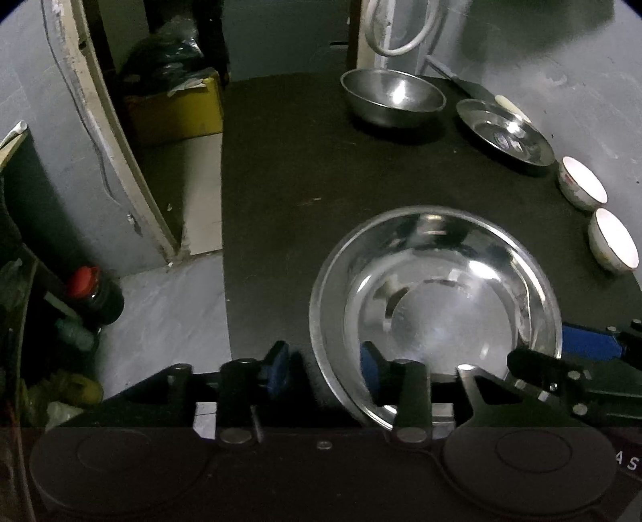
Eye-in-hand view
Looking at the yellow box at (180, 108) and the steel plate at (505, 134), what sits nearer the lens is the steel plate.
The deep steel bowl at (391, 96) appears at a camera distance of 344 mm.
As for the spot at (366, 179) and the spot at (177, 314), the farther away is the spot at (177, 314).
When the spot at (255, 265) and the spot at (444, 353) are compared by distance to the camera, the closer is the spot at (444, 353).
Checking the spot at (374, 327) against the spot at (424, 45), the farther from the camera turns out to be the spot at (424, 45).
